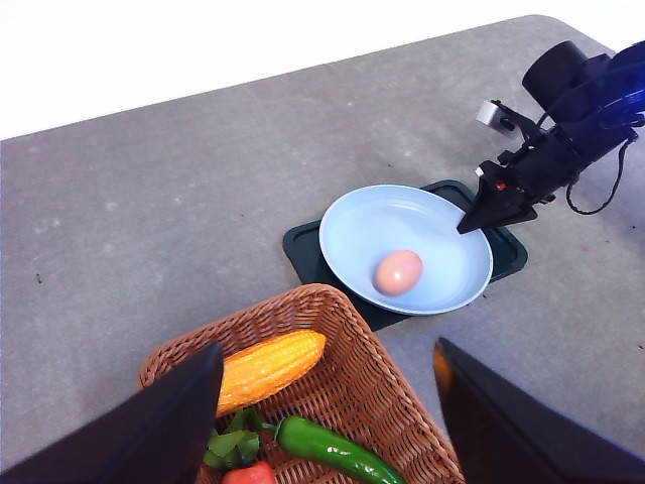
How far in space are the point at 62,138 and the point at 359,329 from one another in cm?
55.4

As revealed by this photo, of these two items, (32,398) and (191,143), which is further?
(191,143)

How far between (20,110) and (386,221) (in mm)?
546

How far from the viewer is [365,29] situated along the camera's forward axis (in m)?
0.867

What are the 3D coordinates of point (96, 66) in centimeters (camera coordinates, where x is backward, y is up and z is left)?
(-67.0, 25.5, 34.8)

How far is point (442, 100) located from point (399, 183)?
0.783 feet

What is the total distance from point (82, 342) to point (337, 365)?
0.864 feet

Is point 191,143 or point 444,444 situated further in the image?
point 191,143

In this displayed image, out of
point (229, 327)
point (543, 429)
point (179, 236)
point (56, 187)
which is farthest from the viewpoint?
point (56, 187)

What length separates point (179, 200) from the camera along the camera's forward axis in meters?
0.615

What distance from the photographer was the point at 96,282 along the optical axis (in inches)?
20.56

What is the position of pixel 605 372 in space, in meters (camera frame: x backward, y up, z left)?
(-0.483, -0.138, -0.283)

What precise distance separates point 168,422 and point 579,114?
1.511 ft

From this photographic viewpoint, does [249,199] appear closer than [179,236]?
No

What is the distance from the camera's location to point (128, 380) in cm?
44.9

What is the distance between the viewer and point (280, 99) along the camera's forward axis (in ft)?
2.569

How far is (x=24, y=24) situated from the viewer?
0.589m

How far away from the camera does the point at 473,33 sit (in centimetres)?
98.8

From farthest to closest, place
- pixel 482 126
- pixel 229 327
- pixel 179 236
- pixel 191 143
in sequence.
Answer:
pixel 482 126
pixel 191 143
pixel 179 236
pixel 229 327

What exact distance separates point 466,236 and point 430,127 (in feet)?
0.831

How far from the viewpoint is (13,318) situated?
0.487 m

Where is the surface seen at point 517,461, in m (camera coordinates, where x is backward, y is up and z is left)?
(-0.082, -0.039, -0.032)

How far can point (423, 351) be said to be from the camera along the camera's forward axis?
0.485 meters
